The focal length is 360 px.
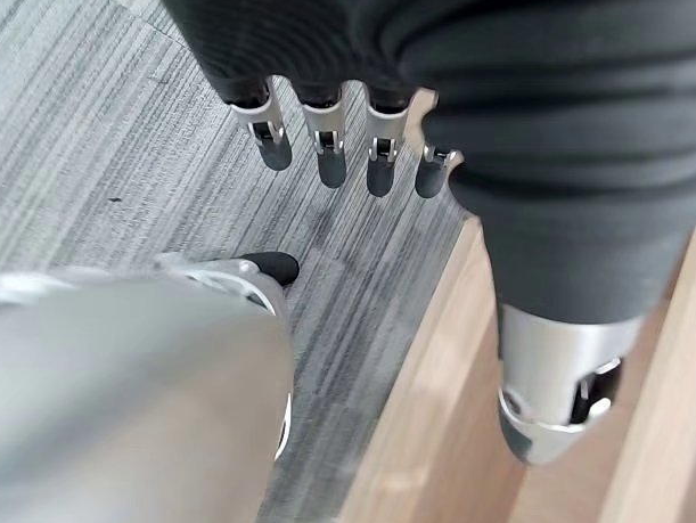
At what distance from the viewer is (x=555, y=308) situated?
62mm

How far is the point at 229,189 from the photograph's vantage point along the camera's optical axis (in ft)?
2.088

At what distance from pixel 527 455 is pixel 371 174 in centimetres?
13.6

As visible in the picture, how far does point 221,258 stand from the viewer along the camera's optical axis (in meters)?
0.630

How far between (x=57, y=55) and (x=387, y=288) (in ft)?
2.155

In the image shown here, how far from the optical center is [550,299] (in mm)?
61

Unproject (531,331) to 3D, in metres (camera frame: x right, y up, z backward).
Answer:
(0.035, -0.013, -0.067)

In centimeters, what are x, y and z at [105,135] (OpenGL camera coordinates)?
(-37.9, 19.7, -58.4)

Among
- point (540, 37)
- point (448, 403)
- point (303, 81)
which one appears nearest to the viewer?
point (540, 37)

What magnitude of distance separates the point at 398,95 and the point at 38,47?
0.705 m

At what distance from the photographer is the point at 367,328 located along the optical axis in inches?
27.58

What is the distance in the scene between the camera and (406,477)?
64.5 centimetres

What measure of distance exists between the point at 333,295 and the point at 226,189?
26.8 centimetres

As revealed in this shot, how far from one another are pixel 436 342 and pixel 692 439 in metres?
0.388

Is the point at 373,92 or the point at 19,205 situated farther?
the point at 19,205

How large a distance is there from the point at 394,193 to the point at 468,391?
1.388 ft

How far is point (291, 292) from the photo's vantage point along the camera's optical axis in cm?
65.9

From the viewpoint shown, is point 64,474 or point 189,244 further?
point 189,244

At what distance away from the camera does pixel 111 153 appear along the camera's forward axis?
1.921 ft

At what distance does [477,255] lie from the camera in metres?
0.713

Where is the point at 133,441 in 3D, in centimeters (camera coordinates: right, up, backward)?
(-10.2, -8.6, -17.0)

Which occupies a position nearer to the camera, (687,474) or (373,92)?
(373,92)

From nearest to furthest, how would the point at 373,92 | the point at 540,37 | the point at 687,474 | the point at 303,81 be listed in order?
1. the point at 540,37
2. the point at 303,81
3. the point at 373,92
4. the point at 687,474
